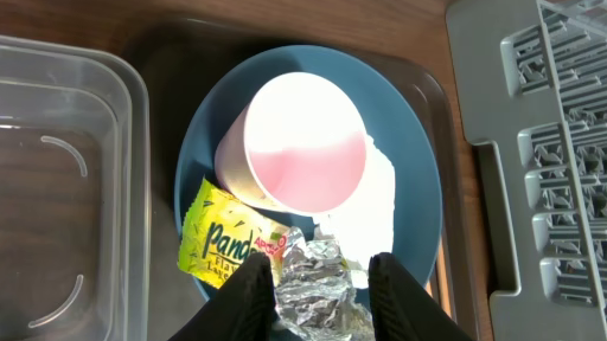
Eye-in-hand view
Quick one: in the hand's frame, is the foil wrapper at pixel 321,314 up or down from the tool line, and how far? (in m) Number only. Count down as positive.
0.120
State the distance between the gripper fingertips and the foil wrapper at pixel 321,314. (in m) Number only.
0.147
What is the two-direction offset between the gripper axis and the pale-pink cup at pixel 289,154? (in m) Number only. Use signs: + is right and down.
(-0.016, 0.023)
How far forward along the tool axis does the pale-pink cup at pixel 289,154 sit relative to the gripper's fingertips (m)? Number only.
0.102
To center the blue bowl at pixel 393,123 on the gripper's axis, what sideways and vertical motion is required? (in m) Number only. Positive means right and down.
(0.057, 0.055)
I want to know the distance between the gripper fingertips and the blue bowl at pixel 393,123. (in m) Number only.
0.227
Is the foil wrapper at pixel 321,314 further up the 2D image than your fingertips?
no
